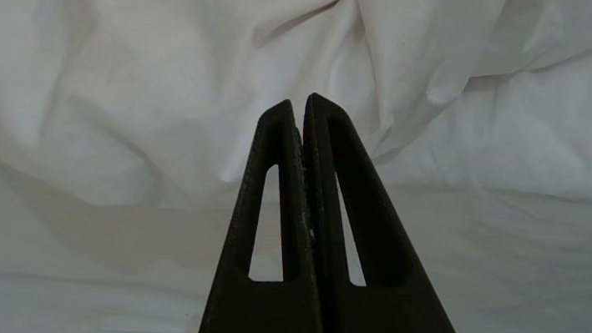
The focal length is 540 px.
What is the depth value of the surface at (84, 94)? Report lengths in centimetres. 26.9 centimetres from the camera.
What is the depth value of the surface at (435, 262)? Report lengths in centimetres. 45.0 centimetres from the camera.
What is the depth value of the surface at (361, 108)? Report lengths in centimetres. 28.7 centimetres from the camera.
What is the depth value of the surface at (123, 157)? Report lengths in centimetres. 27.6 centimetres from the camera.
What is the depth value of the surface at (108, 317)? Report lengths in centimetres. 52.5 centimetres from the camera.
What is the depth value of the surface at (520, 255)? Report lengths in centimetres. 43.7 centimetres from the camera.
